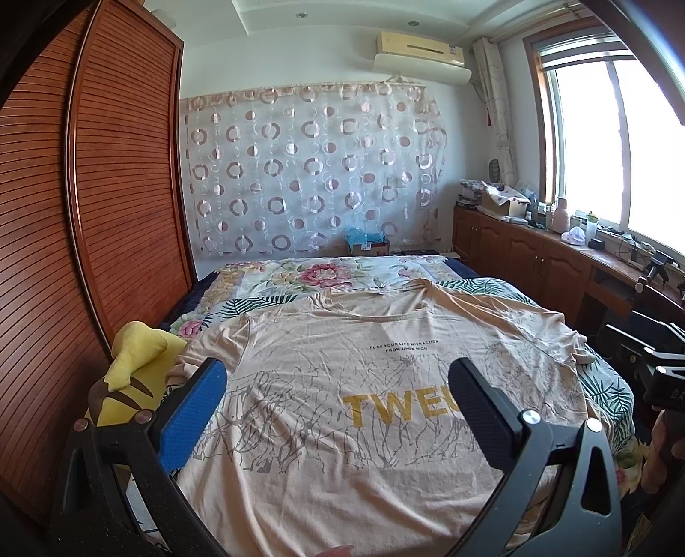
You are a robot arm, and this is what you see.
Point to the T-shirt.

[364, 386]

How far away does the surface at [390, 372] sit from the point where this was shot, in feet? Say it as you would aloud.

one foot

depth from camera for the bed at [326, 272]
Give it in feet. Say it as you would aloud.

five feet

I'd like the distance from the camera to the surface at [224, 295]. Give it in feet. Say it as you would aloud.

four feet

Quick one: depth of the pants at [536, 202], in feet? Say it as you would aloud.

no pants in view

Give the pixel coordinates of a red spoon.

red spoon not visible

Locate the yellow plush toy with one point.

[133, 377]

